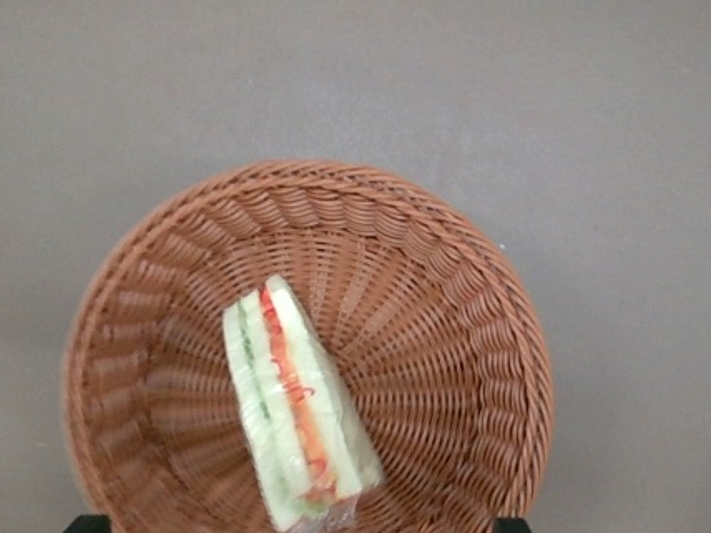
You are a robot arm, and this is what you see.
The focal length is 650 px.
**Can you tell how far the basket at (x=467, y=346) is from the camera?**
41.7 cm.

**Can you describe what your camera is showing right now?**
I see a wedge-shaped sandwich in clear plastic wrap lying inside a round, reddish-brown woven basket on a plain grey surface.

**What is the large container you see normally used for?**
It is normally used for holding or carrying things such as food.

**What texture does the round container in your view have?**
It has a woven, wicker-like texture.

